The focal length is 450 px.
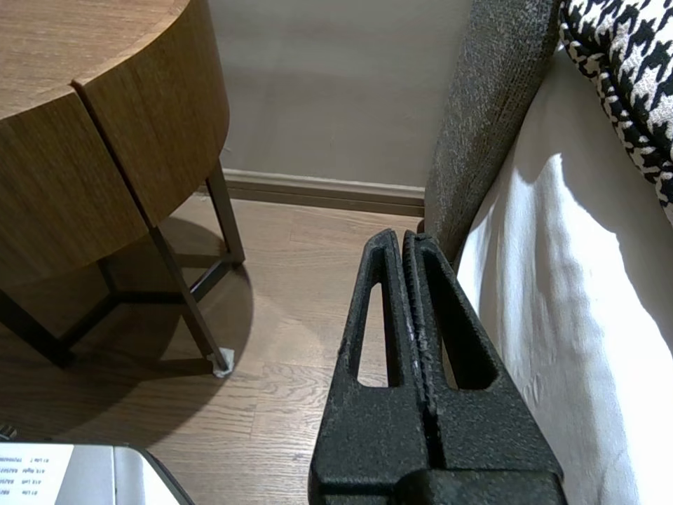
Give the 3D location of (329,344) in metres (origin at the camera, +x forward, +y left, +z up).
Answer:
(0.864, 0.013, -0.175)

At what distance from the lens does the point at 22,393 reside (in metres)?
0.800

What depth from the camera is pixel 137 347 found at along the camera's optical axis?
2.808ft

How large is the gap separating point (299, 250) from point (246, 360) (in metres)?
0.278

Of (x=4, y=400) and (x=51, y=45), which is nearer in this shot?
(x=51, y=45)

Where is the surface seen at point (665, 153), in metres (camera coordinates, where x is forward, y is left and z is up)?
(0.241, -0.181, 0.054)

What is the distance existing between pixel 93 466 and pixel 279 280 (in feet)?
1.689

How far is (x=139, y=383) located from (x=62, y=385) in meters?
0.135

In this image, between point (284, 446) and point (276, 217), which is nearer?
point (284, 446)

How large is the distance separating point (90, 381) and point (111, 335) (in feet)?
0.299

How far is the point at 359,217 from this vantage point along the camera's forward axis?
107.0 centimetres

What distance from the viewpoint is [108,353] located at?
0.847m

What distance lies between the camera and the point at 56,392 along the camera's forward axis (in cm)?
80.2

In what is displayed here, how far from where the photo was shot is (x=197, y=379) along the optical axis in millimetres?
820

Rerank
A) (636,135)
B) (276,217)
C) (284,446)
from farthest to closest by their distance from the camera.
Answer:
1. (276,217)
2. (284,446)
3. (636,135)

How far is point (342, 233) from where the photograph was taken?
1.039 meters

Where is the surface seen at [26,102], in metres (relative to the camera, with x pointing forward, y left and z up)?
(0.302, 0.205, 0.100)

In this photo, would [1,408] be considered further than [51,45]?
Yes

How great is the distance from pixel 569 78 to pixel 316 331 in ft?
2.114

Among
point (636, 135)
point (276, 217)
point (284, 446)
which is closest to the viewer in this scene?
point (636, 135)

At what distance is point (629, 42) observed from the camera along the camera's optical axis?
260 mm

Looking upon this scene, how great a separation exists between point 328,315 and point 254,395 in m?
0.208

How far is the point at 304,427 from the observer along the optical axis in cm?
77.1
